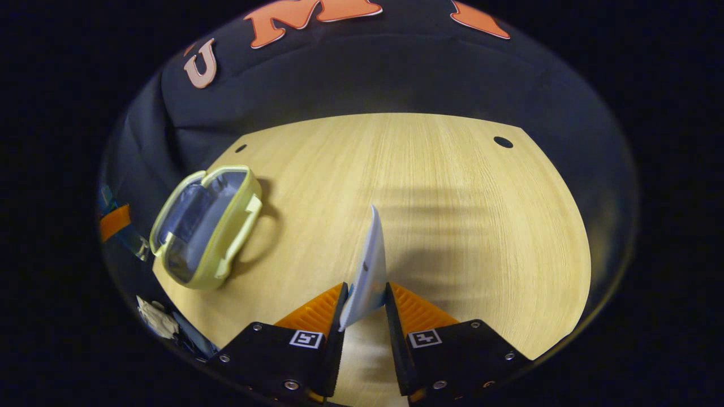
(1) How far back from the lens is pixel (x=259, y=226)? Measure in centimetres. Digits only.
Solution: 29.1
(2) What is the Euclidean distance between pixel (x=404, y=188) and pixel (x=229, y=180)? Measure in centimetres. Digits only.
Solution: 40.0
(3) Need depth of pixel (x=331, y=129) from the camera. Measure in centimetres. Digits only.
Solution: 45.3
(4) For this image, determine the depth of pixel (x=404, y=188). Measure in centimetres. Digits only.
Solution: 28.4
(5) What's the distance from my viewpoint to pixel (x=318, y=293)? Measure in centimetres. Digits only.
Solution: 20.6
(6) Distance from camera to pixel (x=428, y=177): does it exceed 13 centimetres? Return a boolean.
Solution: true
